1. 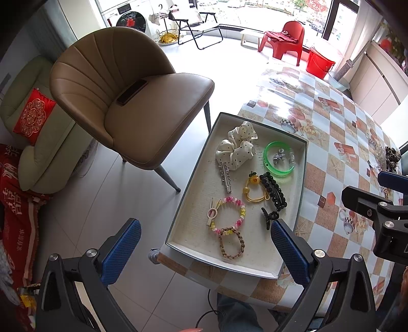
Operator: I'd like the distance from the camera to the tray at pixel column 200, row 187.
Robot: 31.1 cm
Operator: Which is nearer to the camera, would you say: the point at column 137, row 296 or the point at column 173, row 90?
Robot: The point at column 173, row 90
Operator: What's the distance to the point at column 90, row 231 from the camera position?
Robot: 85.6 cm
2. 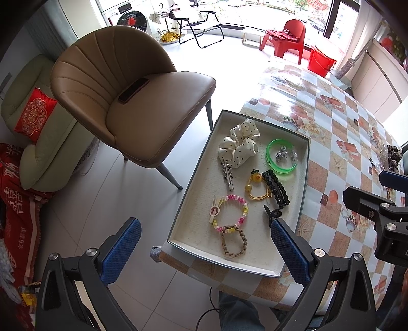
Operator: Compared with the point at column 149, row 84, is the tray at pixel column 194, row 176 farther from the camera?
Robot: No
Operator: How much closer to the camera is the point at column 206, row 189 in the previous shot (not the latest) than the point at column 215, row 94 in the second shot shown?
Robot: 85.2 cm
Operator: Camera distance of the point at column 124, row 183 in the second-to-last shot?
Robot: 95.4 cm
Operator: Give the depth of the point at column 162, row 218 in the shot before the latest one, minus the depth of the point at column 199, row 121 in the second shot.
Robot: -18.7 cm
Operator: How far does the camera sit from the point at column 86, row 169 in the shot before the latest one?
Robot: 101.5 cm
